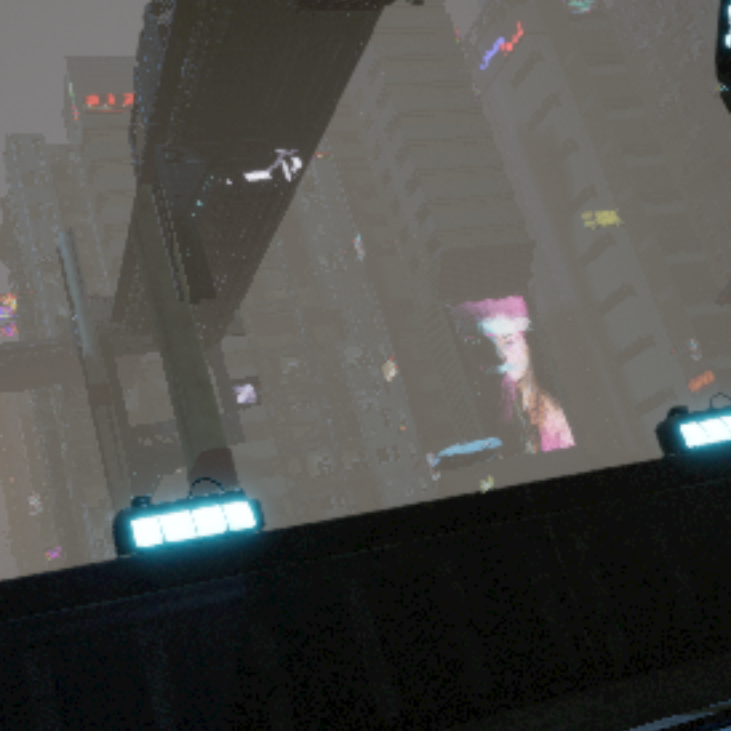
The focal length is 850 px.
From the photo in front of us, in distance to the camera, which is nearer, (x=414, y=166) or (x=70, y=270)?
(x=70, y=270)

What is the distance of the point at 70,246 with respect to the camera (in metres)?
39.8

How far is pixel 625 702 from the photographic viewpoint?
5923 mm

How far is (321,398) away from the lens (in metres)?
68.5

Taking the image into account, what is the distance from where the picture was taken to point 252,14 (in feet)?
75.7

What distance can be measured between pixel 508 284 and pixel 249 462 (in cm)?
3038

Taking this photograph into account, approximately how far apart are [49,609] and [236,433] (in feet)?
112

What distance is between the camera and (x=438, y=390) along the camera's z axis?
77587mm

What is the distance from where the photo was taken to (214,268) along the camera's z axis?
31000 mm

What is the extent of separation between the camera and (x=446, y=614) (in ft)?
24.6

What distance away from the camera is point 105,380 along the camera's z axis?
1490 inches

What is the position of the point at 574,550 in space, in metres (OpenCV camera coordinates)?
(1.90, 1.79, 8.27)

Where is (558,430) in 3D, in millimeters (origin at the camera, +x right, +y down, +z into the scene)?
(16600, 6444, 80325)

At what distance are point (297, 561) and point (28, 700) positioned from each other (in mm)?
2567

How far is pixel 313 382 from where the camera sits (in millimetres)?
69432

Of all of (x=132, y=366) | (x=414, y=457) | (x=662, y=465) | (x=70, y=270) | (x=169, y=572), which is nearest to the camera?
(x=169, y=572)

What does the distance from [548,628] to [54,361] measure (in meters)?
53.8

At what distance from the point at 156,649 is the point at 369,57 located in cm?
8312

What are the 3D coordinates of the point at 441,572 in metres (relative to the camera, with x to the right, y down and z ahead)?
(0.65, 1.88, 7.65)

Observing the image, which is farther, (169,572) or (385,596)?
(385,596)

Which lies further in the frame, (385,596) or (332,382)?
(332,382)

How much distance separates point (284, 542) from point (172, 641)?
54.2 inches

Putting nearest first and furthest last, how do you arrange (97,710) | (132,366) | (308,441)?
(97,710)
(132,366)
(308,441)
